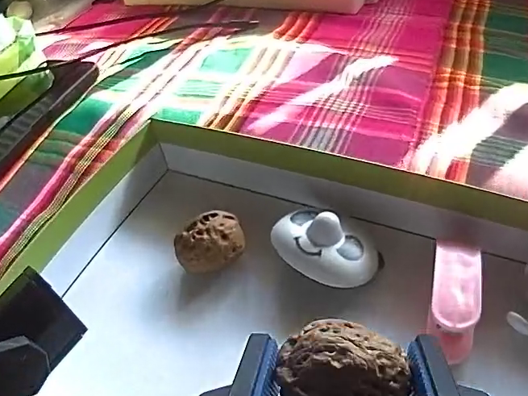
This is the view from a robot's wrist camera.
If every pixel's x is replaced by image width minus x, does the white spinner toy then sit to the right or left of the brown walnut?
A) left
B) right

A

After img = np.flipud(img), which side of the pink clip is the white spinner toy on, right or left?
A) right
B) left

B

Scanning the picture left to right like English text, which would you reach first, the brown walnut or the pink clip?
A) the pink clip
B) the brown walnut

B

